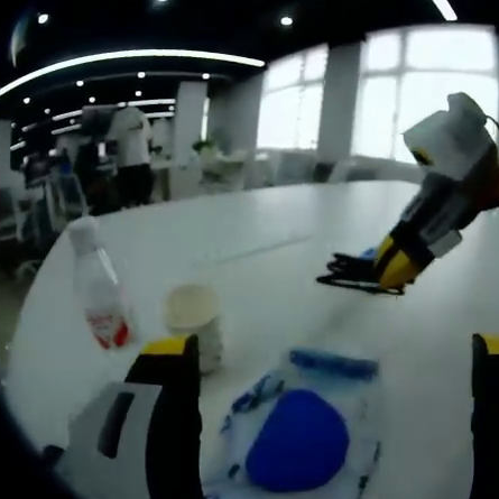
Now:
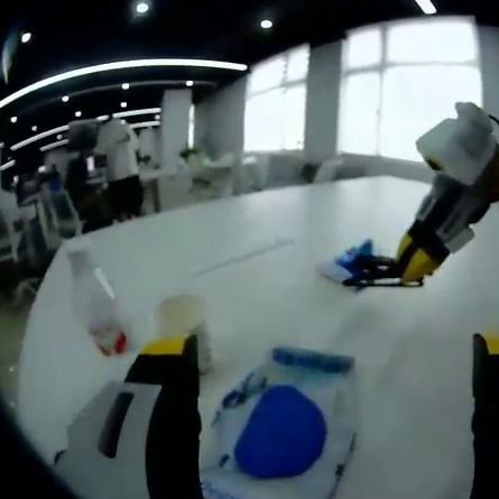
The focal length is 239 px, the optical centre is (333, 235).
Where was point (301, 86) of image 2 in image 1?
[318, 86]
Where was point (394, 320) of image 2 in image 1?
[415, 324]
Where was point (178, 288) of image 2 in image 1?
[187, 279]
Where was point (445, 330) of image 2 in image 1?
[466, 336]
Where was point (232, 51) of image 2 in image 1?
[250, 46]
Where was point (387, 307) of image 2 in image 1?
[407, 311]
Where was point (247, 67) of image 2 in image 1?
[264, 64]
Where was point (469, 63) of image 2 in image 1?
[487, 72]
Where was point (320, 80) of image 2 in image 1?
[337, 80]
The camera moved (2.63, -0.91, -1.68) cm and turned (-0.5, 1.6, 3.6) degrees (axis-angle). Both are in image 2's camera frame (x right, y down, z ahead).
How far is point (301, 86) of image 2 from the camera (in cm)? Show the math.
Match in image 1: (318, 86)
Lens distortion: too large to triangulate
Estimated depth ~ 299.4 cm
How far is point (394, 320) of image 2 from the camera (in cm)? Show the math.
Match in image 1: (415, 324)
Lens distortion: too large to triangulate
Estimated depth ~ 33.7 cm
